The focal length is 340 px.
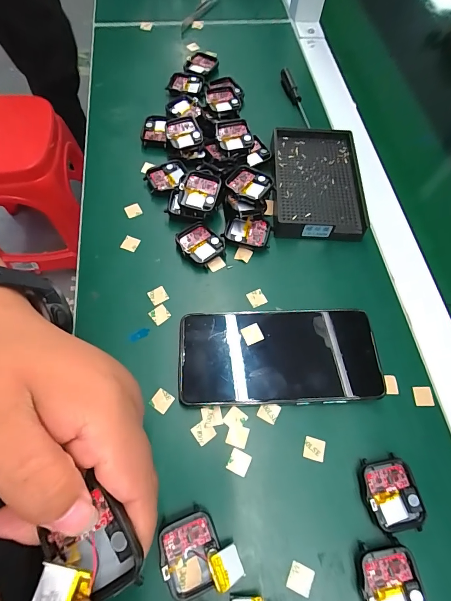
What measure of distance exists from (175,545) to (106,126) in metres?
0.437

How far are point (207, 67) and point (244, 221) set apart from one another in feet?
0.853

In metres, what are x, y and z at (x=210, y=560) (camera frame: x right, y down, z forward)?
(-0.009, 0.165, 0.215)

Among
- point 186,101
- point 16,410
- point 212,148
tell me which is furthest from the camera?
point 186,101

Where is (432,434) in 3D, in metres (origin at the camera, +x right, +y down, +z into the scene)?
(0.164, 0.106, 0.267)

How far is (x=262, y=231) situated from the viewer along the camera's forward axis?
13.34 inches

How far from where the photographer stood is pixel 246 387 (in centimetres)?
26.7

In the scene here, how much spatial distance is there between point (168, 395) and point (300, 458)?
0.113 metres

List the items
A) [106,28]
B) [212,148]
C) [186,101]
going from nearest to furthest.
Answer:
[212,148]
[186,101]
[106,28]

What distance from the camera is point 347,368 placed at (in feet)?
0.906

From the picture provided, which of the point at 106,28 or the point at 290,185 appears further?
the point at 106,28

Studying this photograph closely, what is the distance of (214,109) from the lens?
395mm

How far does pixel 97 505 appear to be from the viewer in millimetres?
145

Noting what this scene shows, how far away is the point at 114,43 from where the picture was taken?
506 millimetres

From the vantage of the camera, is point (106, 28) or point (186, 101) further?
point (106, 28)

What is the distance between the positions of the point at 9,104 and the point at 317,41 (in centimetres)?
76.1

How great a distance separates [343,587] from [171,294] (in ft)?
0.829

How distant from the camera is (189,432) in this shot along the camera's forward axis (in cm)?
26.3

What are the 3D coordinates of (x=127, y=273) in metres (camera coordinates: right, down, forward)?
(-0.094, -0.026, 0.326)

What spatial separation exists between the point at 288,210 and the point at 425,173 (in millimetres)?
767

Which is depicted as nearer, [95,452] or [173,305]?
[95,452]

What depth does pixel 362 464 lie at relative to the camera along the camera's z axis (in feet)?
0.830

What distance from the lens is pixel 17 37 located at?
852 mm
